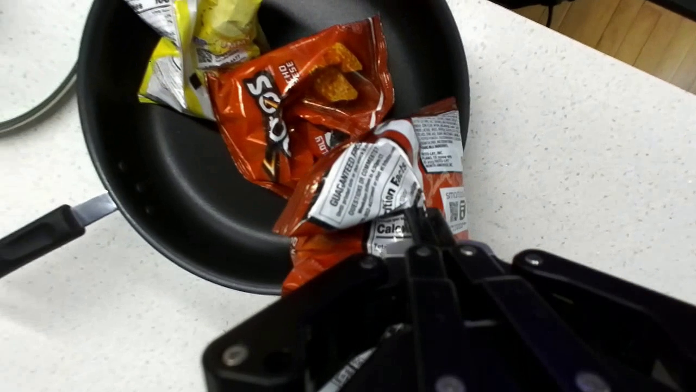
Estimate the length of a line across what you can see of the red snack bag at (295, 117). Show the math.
Actual size ≈ 13.0 cm
Opposite edges: (227, 143), (391, 81)
Apparent size = √((391 − 227)² + (143 − 81)²) = 175 px
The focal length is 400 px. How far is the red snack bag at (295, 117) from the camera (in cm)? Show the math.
Depth = focal length × actual size ÷ apparent size = 400 × 13.0 ÷ 175 = 29.7 cm
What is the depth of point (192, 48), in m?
0.269
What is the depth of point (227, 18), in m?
0.259
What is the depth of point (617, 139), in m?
0.328
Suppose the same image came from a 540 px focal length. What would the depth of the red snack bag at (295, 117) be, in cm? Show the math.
Depth = focal length × actual size ÷ apparent size = 540 × 13.0 ÷ 175 = 40.1 cm
